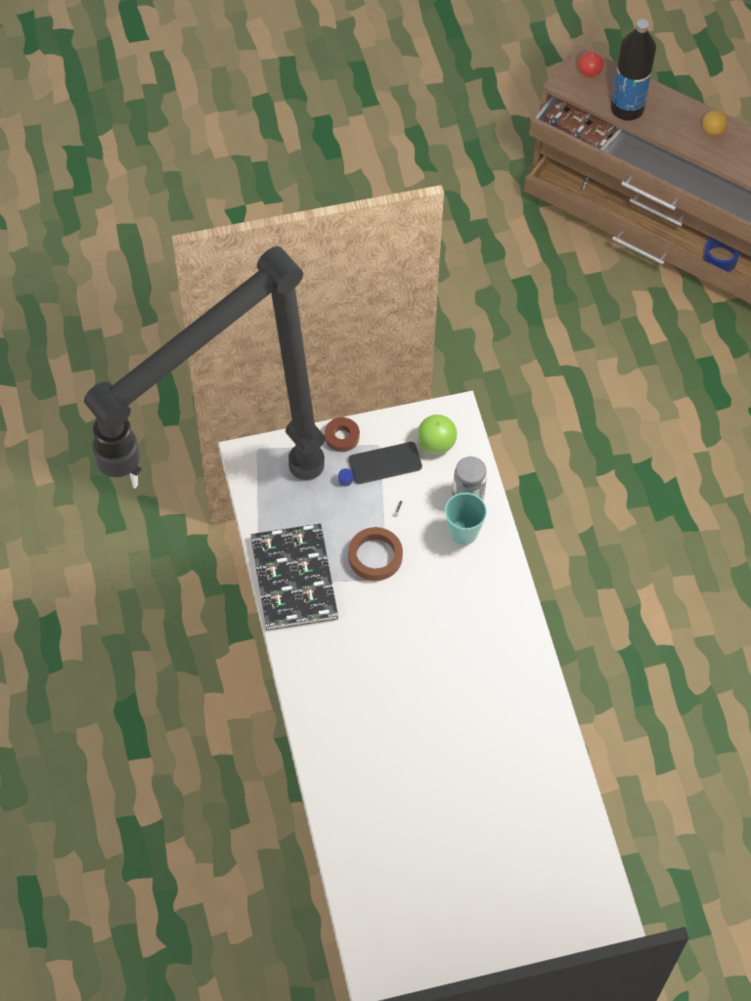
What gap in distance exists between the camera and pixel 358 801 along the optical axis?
11.837 feet

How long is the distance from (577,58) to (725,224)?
616 millimetres

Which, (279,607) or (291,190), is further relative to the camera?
(291,190)

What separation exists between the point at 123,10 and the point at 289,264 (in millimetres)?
2750

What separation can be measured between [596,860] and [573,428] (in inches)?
68.80

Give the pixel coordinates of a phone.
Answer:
(385, 462)

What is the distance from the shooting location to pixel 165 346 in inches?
129.85

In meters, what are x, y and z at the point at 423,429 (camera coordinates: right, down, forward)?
(0.097, -0.143, 3.924)

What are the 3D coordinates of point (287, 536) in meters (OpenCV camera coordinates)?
(-0.173, 0.071, 3.859)

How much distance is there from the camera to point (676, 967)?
439.3 centimetres

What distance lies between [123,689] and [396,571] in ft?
3.72

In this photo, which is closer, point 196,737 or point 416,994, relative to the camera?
point 416,994

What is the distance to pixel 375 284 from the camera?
165.13 inches

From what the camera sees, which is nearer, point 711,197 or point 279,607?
point 279,607

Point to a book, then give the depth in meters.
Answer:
(293, 577), 3.815 meters

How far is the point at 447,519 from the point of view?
380.2 cm

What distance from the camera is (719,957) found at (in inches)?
173.42

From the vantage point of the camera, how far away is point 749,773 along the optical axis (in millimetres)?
4621

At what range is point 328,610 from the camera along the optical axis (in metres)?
3.78
